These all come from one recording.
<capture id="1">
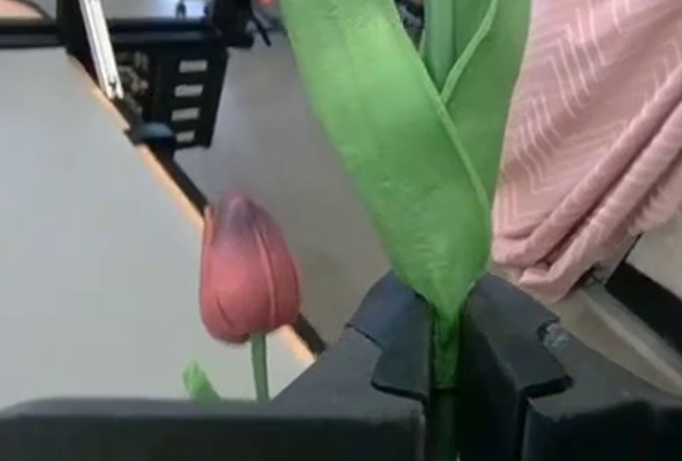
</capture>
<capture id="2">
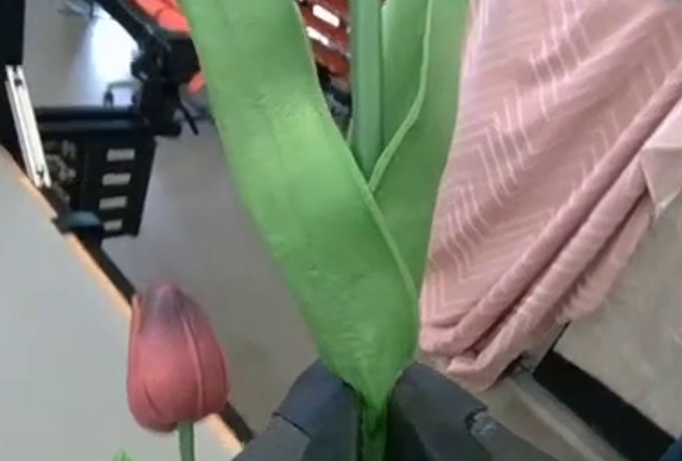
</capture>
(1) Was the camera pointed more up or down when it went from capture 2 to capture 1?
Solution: Down.
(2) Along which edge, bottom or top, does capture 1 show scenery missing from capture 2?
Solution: Bottom.
